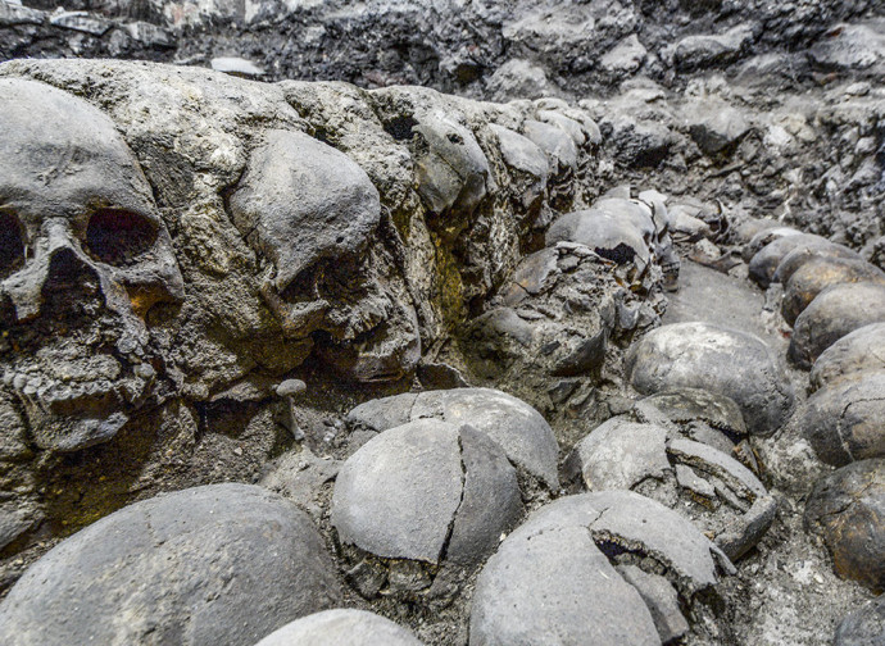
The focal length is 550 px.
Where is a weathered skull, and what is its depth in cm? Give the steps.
Location: (325, 254)
Endpoints: (266, 133), (384, 377)
Apparent span = sqrt((384 - 266)^2 + (377 - 133)^2) = 271 px
True span ≈ 18.0 cm
Distance from the camera = focal length * true span / apparent span = 550 * 18.0 / 271 = 36.5 cm
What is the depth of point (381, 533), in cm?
29.8
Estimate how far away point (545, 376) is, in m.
0.485
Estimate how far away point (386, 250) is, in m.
0.428
